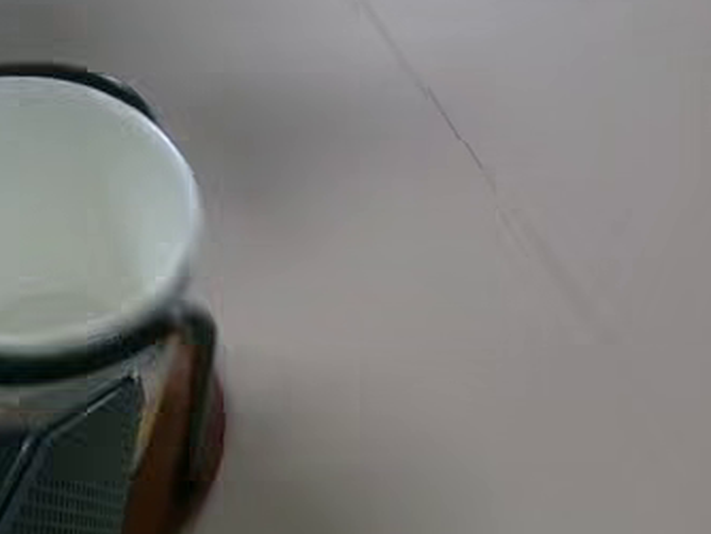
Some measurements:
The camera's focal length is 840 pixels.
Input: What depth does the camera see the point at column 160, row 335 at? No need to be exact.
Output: ~19 centimeters
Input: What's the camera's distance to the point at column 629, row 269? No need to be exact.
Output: ~40 centimeters
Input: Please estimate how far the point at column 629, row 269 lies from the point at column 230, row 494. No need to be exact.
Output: ~22 centimeters
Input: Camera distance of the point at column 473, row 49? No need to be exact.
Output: ~48 centimeters
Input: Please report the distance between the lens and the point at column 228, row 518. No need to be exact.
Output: ~29 centimeters
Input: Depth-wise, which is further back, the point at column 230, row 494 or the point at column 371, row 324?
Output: the point at column 371, row 324
